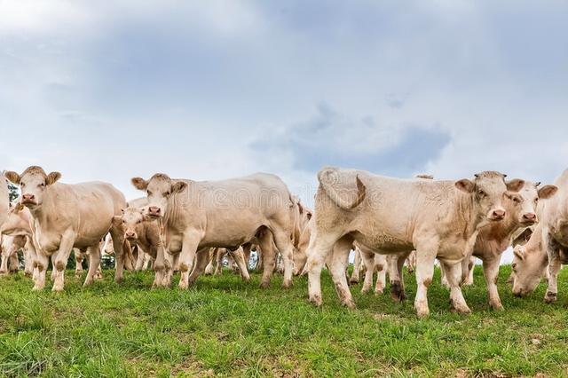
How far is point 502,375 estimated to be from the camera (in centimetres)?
636

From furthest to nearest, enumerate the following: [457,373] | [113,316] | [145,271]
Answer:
[145,271], [113,316], [457,373]

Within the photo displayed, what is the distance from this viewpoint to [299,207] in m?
18.5

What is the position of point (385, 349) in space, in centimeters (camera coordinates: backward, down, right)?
(-698, 198, 125)

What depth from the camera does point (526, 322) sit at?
9.13 meters

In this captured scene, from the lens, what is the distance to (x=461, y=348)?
282 inches

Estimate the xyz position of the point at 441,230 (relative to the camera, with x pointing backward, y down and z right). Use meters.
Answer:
(-9.64, 0.70, 2.68)

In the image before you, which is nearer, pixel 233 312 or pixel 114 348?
pixel 114 348

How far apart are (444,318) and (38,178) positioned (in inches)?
345

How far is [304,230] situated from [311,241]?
18.3 ft

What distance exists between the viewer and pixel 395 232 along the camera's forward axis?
9883mm

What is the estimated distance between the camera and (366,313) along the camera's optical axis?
9414mm

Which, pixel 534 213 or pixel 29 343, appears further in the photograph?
pixel 534 213

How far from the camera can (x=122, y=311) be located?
364 inches

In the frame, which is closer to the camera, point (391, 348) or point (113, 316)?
point (391, 348)

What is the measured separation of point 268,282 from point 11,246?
35.6 ft

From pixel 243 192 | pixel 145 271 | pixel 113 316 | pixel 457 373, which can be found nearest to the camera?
pixel 457 373

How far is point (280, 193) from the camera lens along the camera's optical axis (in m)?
14.6

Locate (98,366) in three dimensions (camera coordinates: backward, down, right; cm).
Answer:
(-646, 202, -211)

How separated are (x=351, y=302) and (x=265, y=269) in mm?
4356

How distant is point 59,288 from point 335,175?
21.1ft

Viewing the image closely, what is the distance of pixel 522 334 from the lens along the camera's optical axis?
815 cm

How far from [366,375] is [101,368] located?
298 centimetres
